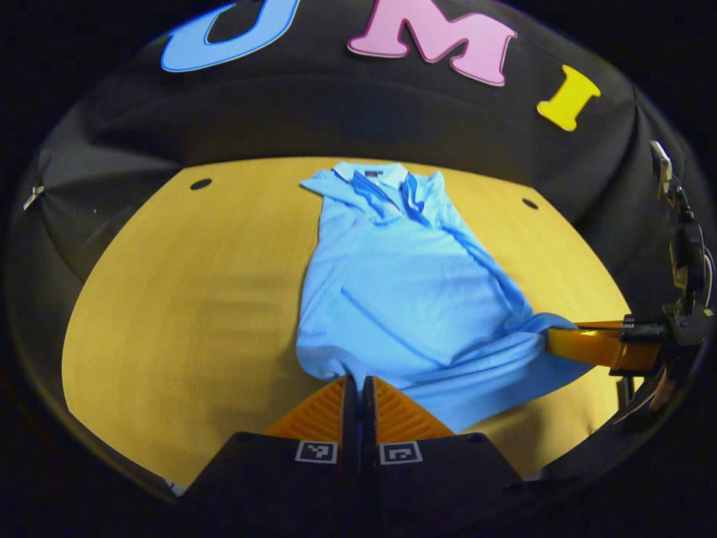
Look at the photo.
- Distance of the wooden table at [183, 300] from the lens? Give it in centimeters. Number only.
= 25.7
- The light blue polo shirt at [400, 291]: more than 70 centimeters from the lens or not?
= Nope.
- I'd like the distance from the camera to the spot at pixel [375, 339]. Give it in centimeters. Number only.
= 25.4
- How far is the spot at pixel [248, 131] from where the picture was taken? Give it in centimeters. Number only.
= 41.2
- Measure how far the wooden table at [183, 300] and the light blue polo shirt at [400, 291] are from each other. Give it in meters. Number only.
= 0.294
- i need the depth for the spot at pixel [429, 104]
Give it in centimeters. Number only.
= 37.8
